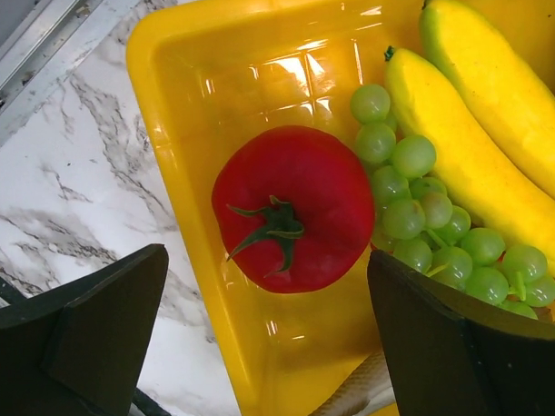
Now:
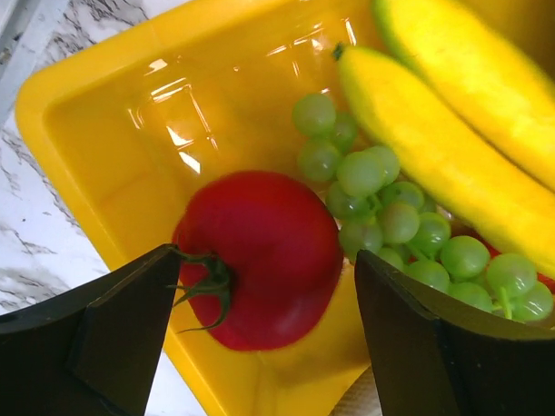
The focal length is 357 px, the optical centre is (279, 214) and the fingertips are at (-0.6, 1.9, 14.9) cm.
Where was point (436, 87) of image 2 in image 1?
[465, 95]
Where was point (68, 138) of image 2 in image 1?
[164, 77]
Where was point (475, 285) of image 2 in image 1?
[493, 270]
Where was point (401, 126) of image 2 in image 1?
[434, 124]
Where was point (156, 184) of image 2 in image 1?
[210, 145]
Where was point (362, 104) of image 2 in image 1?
[405, 100]
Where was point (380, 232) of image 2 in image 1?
[423, 215]
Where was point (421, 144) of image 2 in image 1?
[449, 143]
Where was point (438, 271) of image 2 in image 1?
[462, 256]
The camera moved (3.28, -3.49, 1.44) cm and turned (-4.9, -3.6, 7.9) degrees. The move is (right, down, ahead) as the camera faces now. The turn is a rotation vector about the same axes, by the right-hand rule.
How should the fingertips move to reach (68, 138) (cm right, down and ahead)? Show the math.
In image 1: (164, 77)
Lens distortion: small
Without the rotation = (164, 77) rotated by (4.9, 3.6, -7.9) degrees = (165, 60)
Parallax in x = 165 - 68 = 97 px
Pixels from centre = 165 - 279 = -114 px
Depth = (focal length * move right - pixels from centre * move ahead) / parallax = (357 * 3.28 - (-114) * 1.44) / 97 = (1170.96 - (-164.16)) / 97 = 1335.12 / 97 = 13.8 cm
Right of the camera = (x - centre x) * depth / focal length = (68 - 279) * 13.8 / 357 = -8.2 cm
Down from the camera = (y - centre y) * depth / focal length = (138 - 214) * 13.8 / 357 = -2.9 cm
From the fingertips = (right, down, depth) - fingertips = (-8.2, -2.9, 13.8) - (-0.6, 1.9, 14.9) = (-7.6, -4.8, -1.1) cm
Would the fingertips close on that exact spot? no
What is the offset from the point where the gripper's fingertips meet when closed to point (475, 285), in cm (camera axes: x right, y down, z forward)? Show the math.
In image 1: (493, 270)
Lens distortion: small
Without the rotation = (493, 270) rotated by (4.9, 3.6, -7.9) degrees = (527, 208)
Parallax in y = 208 - 285 = -77 px
Pixels from centre = 208 - 214 = -6 px
Depth = (focal length * move down - pixels from centre * move ahead) / parallax = (357 * (-3.49) - (-6) * 1.44) / (-77) = (-1245.93 - (-8.64)) / (-77) = -1237.29 / (-77) = 16.1 cm
Right of the camera = (x - centre x) * depth / focal length = (475 - 279) * 16.1 / 357 = 8.8 cm
Down from the camera = (y - centre y) * depth / focal length = (285 - 214) * 16.1 / 357 = 3.2 cm
From the fingertips = (right, down, depth) - fingertips = (8.8, 3.2, 16.1) - (-0.6, 1.9, 14.9) = (9.4, 1.3, 1.2) cm
Would the fingertips close on that exact spot? no
